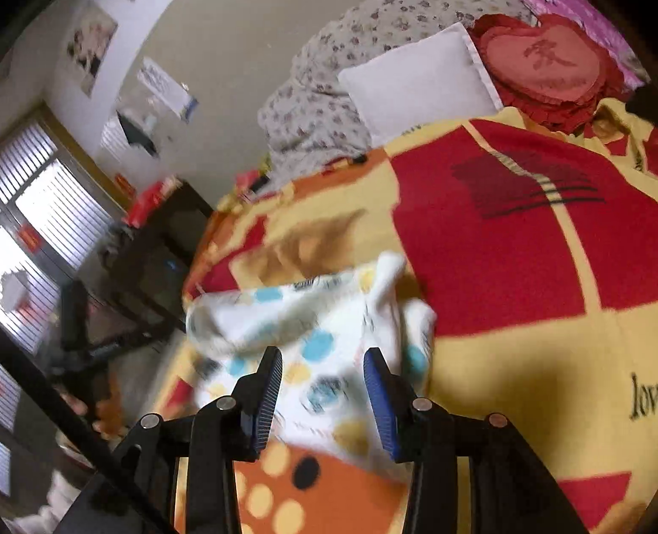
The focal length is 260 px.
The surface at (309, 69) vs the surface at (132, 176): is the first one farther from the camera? no
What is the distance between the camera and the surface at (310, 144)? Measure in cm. 79.3 cm
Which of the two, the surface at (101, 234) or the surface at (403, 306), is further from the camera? the surface at (101, 234)
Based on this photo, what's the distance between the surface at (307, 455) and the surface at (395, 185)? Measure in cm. 31.3 cm
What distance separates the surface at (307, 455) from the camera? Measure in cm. 17.0 cm
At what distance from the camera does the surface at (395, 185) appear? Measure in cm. 31.8 cm
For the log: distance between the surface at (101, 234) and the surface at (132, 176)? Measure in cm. 59.8 cm
